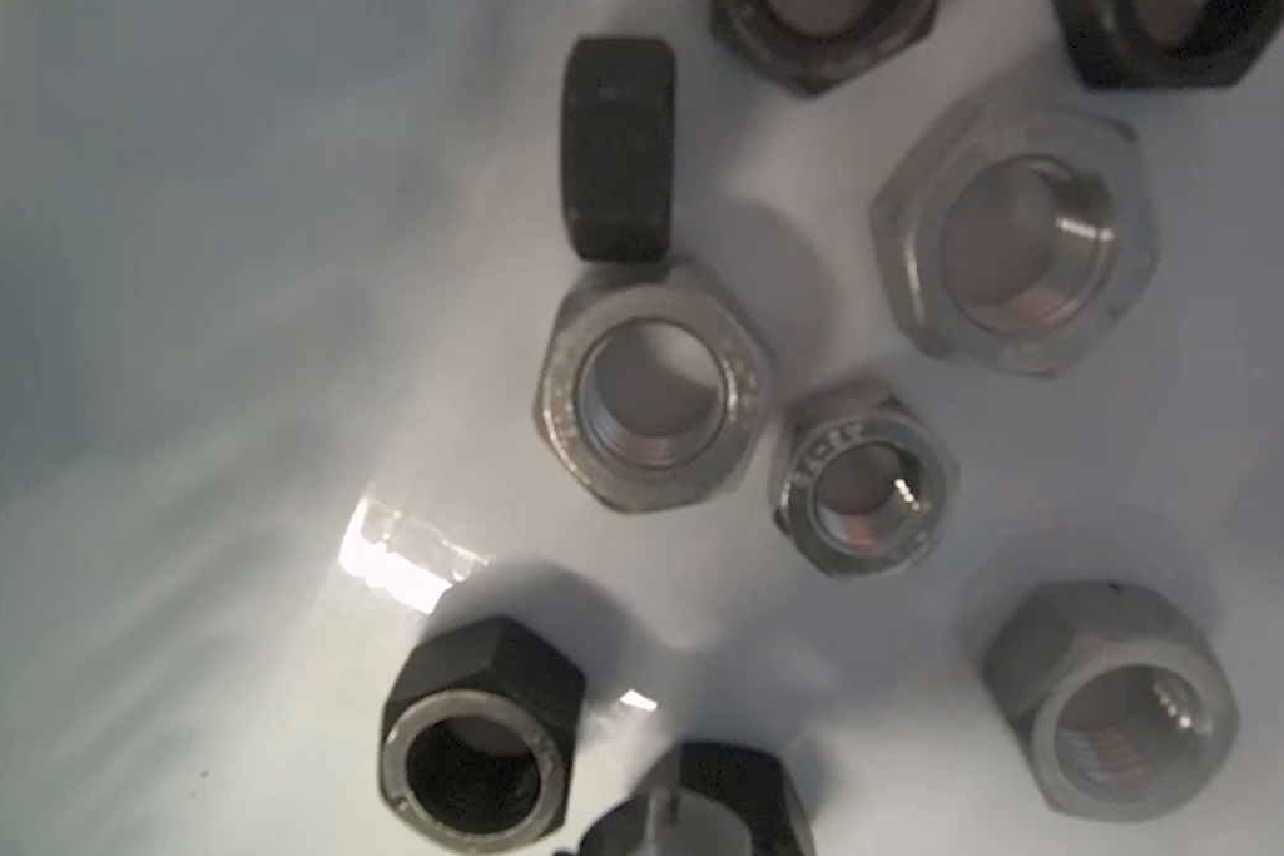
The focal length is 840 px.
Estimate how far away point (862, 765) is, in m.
0.115
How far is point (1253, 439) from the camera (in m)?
0.098
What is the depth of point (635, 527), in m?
0.104
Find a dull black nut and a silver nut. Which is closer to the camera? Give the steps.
Dull black nut: at (624, 68), depth ≈ 7.7 cm
Silver nut: at (1107, 684), depth ≈ 10.5 cm
Comparison: 7.7 < 10.5
Closer to the camera: dull black nut
